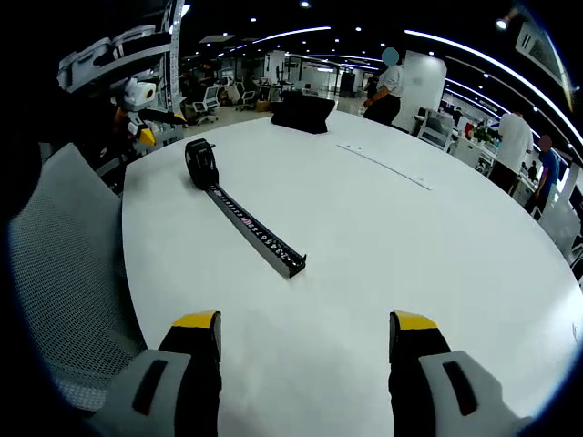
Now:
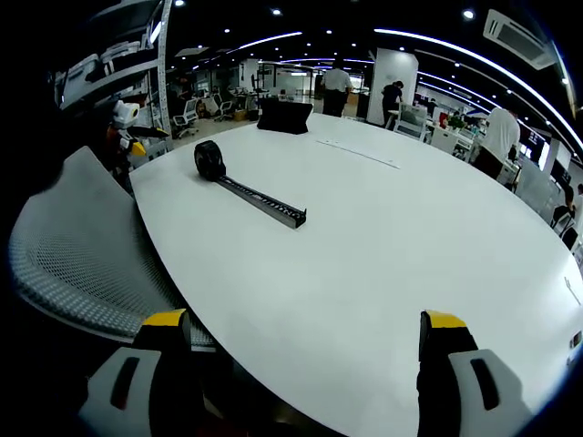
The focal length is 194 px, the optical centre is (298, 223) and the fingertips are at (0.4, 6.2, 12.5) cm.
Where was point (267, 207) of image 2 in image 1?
[256, 240]
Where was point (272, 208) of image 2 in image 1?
[263, 244]
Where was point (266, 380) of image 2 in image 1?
out of view
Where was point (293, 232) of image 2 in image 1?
[285, 283]
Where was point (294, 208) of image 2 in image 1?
[291, 249]
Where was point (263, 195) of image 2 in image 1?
[255, 220]
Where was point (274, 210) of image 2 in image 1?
[265, 247]
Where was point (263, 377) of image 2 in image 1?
out of view
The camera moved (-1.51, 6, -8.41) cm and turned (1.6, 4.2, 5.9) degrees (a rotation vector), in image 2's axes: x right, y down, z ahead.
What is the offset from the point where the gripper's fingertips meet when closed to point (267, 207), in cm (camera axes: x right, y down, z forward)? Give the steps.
Same point in image 1: (256, 240)
Lens distortion: small
Corrected for the turn = (256, 240) rotated by (-1.6, -4.2, -5.9) degrees = (243, 251)
Parallax in y = 251 − 207 = 44 px
Pixels from centre = 251 − 223 = 28 px
Depth = (focal length × move down − pixels from centre × move ahead) ÷ parallax = (194 × 6 − 28 × (-8.41)) ÷ 44 = (1164 − (-235.48)) ÷ 44 = 1399.48 ÷ 44 = 31.8 cm
Right of the camera = (x − centre x) × depth ÷ focal length = (267 − 298) × 31.8 ÷ 194 = -5.1 cm
Down from the camera = (y − centre y) × depth ÷ focal length = (207 − 223) × 31.8 ÷ 194 = -2.6 cm
Offset = (right, down, depth) − fingertips = (-5.1, -2.6, 31.8) − (0.4, 6.2, 12.5) = (-5.5, -8.8, 19.3) cm
Would closing now pinch that exact spot? no
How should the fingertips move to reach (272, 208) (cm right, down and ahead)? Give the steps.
Same point in image 1: (263, 244)
Lens distortion: small
Corrected for the turn = (263, 244) rotated by (-1.6, -4.2, -5.9) degrees = (251, 254)
Parallax in y = 254 − 208 = 46 px
Pixels from centre = 254 − 223 = 31 px
Depth = (focal length × move down − pixels from centre × move ahead) ÷ parallax = (194 × 6 − 31 × (-8.41)) ÷ 46 = (1164 − (-260.71)) ÷ 46 = 1424.71 ÷ 46 = 31.0 cm
Right of the camera = (x − centre x) × depth ÷ focal length = (272 − 298) × 31.0 ÷ 194 = -4.2 cm
Down from the camera = (y − centre y) × depth ÷ focal length = (208 − 223) × 31.0 ÷ 194 = -2.4 cm
Offset = (right, down, depth) − fingertips = (-4.2, -2.4, 31.0) − (0.4, 6.2, 12.5) = (-4.6, -8.6, 18.5) cm
Would closing now pinch that exact spot? no
